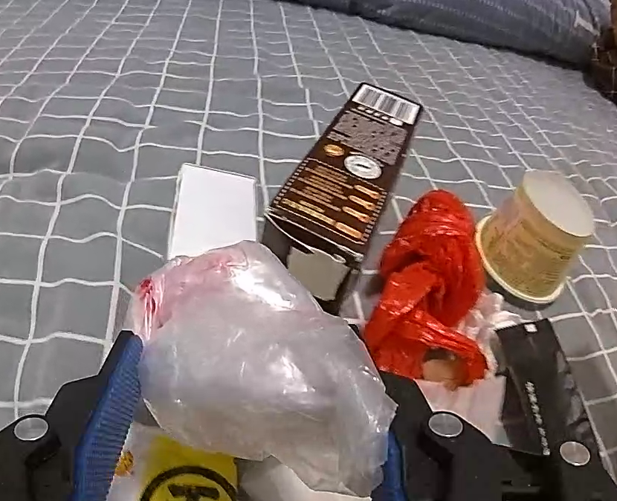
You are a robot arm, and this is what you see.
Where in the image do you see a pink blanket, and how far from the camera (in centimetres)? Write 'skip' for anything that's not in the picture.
skip

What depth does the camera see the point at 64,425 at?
About 7.1 cm.

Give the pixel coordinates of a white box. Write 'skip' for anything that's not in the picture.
214,209

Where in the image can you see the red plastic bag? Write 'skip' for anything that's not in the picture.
433,272

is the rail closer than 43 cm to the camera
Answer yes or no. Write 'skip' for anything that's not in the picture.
skip

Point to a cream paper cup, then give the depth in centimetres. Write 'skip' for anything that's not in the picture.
534,235, 28.2 cm

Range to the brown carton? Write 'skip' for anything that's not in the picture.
About 20.7 cm.

